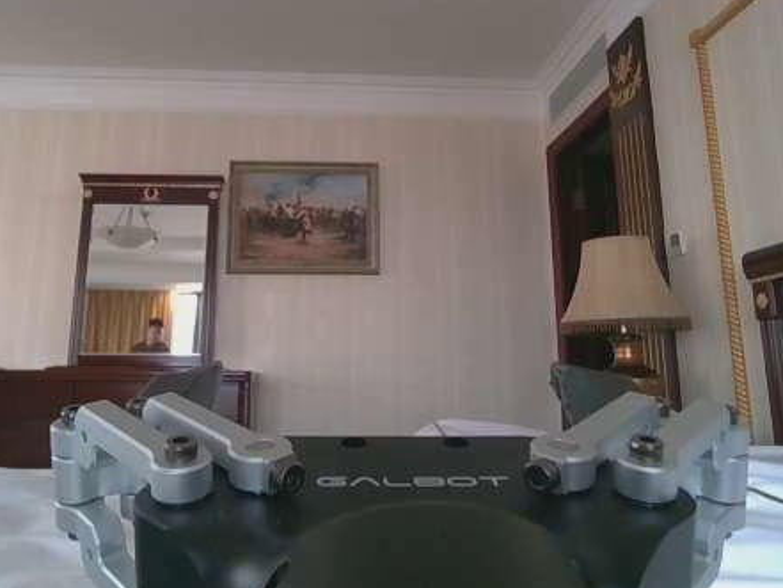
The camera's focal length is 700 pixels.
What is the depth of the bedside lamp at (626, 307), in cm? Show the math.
Real span ≈ 35.7 cm
Endpoints: (575, 287), (679, 328)
Span in the image = √((679 - 575)² + (328 - 287)²) = 112 px
Depth = focal length · real span / span in the image = 700 · 35.7 / 112 = 223.1 cm
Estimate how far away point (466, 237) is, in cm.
371.9
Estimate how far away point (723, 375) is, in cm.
215.8
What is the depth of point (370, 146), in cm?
380.2
